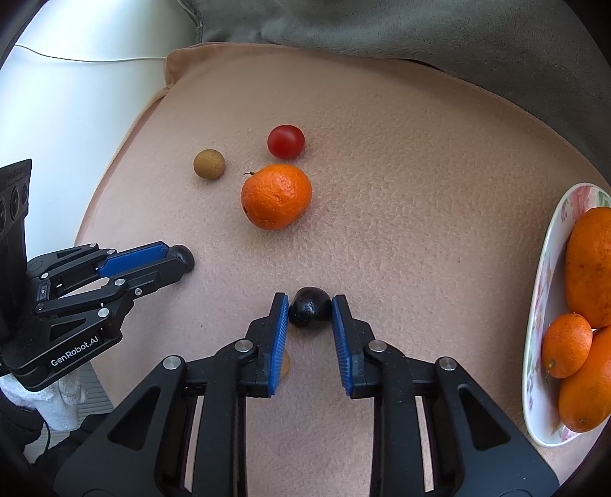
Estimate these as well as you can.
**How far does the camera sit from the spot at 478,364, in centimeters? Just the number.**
9.2

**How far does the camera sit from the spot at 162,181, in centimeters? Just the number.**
19.4

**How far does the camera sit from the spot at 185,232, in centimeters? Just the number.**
16.8

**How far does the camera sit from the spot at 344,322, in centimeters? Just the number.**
9.3

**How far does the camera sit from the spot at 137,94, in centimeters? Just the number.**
21.6

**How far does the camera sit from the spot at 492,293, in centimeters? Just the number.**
10.0

